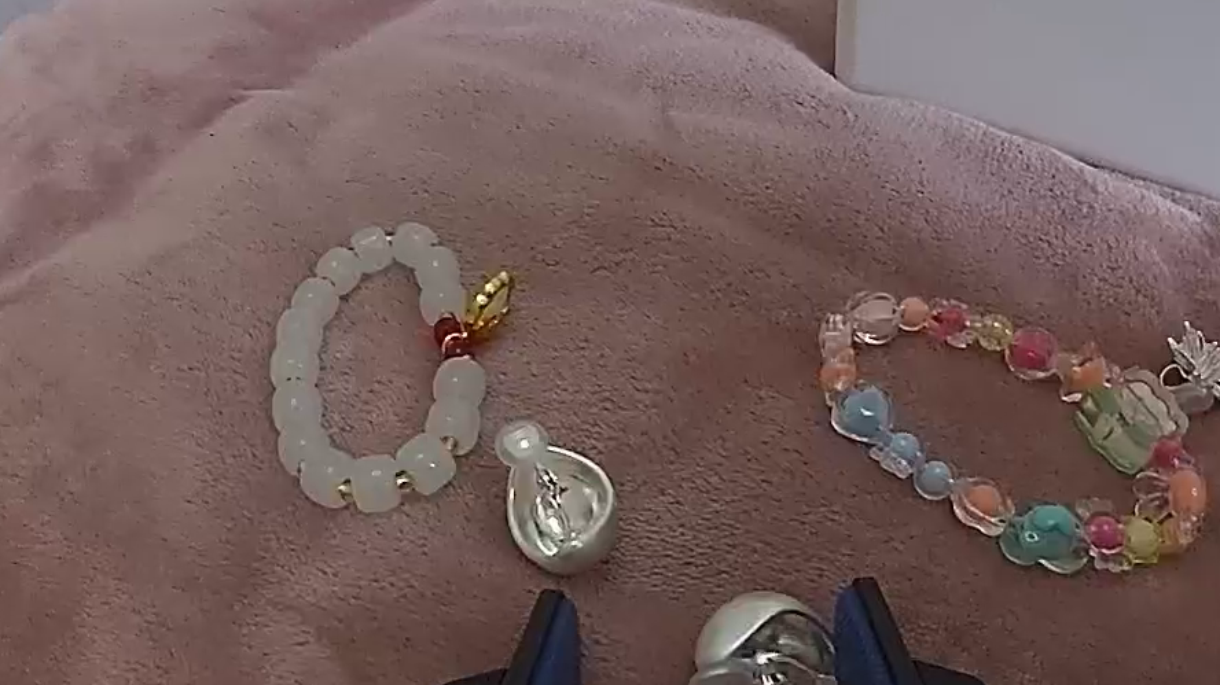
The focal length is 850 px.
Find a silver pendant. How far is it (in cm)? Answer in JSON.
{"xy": [558, 504], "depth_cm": 14.0}
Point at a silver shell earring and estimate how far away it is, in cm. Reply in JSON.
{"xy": [756, 648], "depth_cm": 12.3}
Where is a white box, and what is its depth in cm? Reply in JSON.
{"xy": [1211, 54], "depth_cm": 19.2}
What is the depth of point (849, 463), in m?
0.151
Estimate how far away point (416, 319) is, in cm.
17.2
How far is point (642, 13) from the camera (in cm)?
27.8
